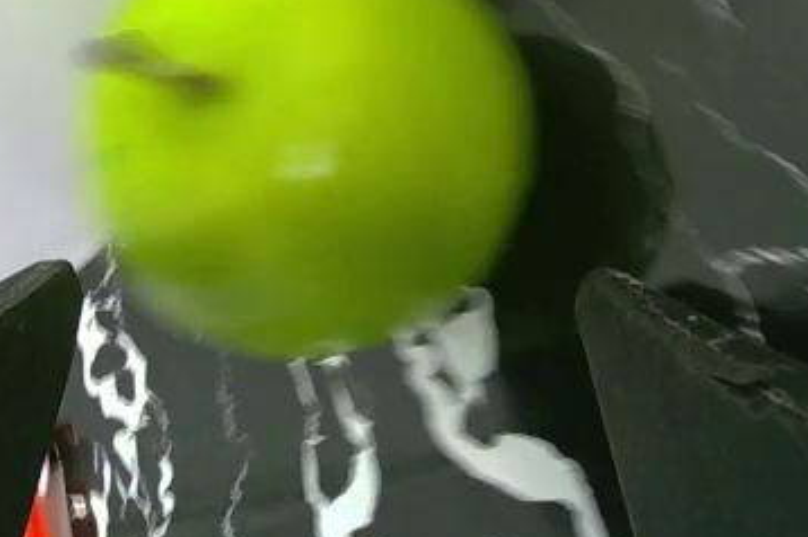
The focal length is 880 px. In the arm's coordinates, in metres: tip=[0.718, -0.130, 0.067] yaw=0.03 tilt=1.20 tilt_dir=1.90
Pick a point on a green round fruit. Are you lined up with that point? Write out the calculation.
Green round fruit: pixel (310, 131)
Going straight down, the gripper lands at: (330, 293)
Error right in the picture ≈ 0.012 m, ignoring height (the point only appears left of the landing spot because of the viewpoint)
Error up in the picture ≈ 0.022 m
Picture right, in the arm's axes = (cos(yaw), sin(yaw)) = (cos(0.03), sin(0.03)) = (1.000, 0.030)
Picture up, in the arm's axes = (-sin(yaw), cos(yaw)) = (-0.030, 1.000)
Move = error right × picture right + error up × picture up = 0.012 × (1.000, 0.030) + 0.022 × (-0.030, 1.000) = (0.011, 0.022) m
New position = tip + move = (0.718, -0.130) + (0.011, 0.022) = (0.729, -0.108) m
Distance to move = √(0.011² + 0.022²) = 0.025 m
Lined up (within 0.02 m)? 0.025 ≥ 0.02, so no
